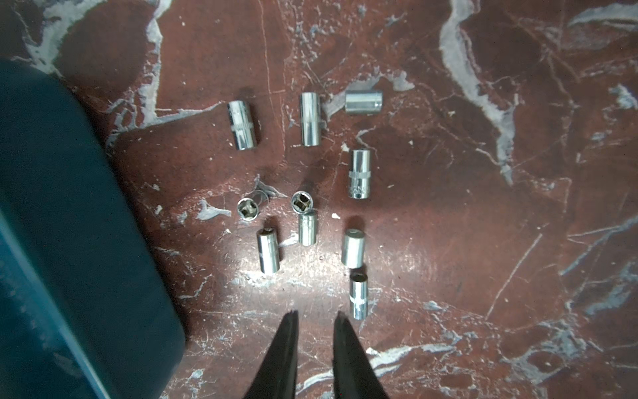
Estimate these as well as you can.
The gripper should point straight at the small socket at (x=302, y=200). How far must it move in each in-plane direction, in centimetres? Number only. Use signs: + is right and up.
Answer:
-0.7, +3.1
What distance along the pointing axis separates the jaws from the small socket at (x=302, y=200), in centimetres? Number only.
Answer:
4.7
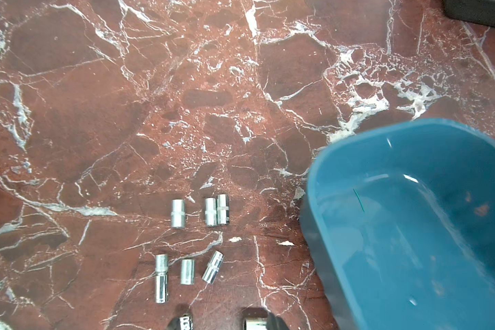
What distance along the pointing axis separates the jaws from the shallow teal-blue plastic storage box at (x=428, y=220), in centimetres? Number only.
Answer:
12.8
